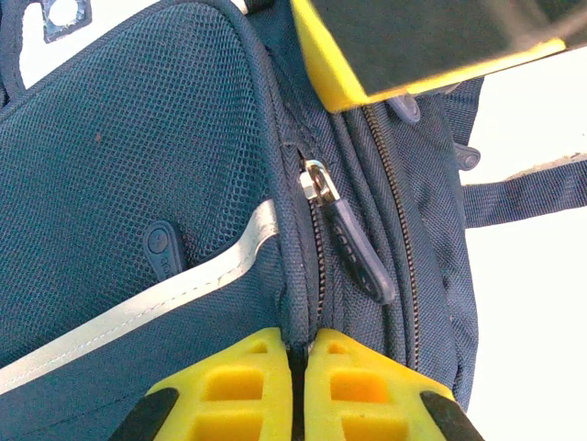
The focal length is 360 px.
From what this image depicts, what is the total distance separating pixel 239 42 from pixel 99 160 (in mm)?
63

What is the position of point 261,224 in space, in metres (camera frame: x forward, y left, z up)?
(0.093, 0.008, -0.001)

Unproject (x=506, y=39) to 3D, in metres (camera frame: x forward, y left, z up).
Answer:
(0.063, -0.038, 0.032)

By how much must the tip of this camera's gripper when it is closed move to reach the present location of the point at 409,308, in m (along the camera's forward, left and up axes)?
(0.014, -0.034, 0.008)

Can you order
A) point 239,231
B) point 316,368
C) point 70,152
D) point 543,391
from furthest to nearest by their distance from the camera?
point 543,391 → point 70,152 → point 239,231 → point 316,368

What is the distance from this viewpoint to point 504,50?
6.4 cm

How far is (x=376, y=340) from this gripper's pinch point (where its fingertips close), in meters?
0.025

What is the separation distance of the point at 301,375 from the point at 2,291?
129 millimetres

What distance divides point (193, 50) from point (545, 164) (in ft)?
0.630

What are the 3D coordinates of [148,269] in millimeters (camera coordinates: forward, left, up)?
(114, 47, -16)

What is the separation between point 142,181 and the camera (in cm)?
11.8

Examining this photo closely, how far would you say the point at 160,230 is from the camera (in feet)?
0.367

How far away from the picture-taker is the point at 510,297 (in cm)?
19.3

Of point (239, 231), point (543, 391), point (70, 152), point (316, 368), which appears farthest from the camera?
point (543, 391)

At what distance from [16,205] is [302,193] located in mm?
119

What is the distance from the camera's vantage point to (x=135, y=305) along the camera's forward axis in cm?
11.3

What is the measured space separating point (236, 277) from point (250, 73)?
0.187ft

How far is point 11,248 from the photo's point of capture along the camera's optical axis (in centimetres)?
13.8

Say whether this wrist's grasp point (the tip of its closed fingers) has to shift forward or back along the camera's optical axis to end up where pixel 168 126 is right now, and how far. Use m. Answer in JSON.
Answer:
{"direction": "forward", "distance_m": 0.023}

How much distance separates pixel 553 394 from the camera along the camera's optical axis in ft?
0.603

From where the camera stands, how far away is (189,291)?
0.106 m

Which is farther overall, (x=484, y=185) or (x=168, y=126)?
(x=484, y=185)

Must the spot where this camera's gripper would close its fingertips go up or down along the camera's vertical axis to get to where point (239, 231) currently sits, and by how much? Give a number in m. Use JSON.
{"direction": "up", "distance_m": 0.031}

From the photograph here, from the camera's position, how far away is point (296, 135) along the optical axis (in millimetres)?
100

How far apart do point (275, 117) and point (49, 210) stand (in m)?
0.098

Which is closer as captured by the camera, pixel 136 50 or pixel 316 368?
pixel 316 368
